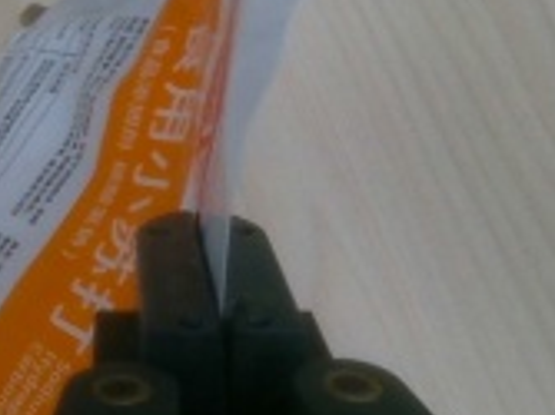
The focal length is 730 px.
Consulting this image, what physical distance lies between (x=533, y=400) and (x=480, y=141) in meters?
0.09

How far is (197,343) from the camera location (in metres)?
0.08

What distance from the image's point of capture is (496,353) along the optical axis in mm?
253

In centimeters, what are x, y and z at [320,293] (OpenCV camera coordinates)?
(1.3, 2.9, 24.9)

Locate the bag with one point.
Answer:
(68, 220)

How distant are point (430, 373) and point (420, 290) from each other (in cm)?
2.7

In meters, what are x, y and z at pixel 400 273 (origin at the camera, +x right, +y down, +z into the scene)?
(0.039, 0.022, 0.253)

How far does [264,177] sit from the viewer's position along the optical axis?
9.96 inches

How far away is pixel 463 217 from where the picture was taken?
0.848 feet

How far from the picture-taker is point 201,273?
92 millimetres

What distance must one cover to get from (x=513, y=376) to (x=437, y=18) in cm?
12.4

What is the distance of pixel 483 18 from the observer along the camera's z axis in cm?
27.0

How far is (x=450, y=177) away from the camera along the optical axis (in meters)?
0.26

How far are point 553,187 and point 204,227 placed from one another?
7.34 inches

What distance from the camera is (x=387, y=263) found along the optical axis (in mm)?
253
